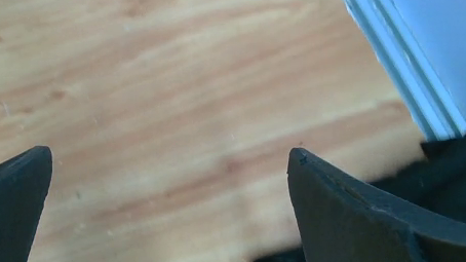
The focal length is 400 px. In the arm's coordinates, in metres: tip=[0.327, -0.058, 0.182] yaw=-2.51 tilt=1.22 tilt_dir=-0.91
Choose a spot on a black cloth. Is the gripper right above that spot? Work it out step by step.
Black cloth: at (465, 179)
Spot straight below the gripper: (192, 206)
Gap right in the image ≈ 0.177 m
Gap up in the image ≈ 0.010 m
Image right, in the arm's axes = (cos(yaw), sin(yaw)) = (cos(-2.51), sin(-2.51)) = (-0.807, -0.590)
Image up, in the arm's axes = (-sin(yaw), cos(yaw)) = (0.590, -0.807)
Move = gap right × image right + gap up × image up = 0.177 × (-0.807, -0.590) + 0.010 × (0.590, -0.807) = (-0.137, -0.112) m
Target = tip + move = (0.327, -0.058) + (-0.137, -0.112) = (0.190, -0.170) m
Length of the move = √((-0.137)² + (-0.112)²) = 0.177 m
Lined up (within 0.02 m)? 0.177 ≥ 0.02, so no
